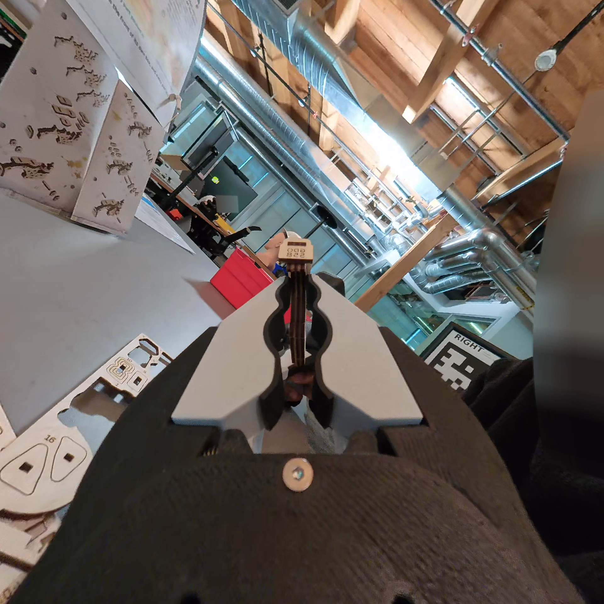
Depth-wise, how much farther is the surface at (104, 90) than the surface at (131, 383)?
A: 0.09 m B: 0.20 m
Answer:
A
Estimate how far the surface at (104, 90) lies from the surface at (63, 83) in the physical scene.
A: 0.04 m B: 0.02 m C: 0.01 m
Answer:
A
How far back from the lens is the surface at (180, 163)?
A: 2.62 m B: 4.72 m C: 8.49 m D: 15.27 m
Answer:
A
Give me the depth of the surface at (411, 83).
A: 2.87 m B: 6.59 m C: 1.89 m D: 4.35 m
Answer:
A
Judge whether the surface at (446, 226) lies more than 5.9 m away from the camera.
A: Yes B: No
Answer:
B
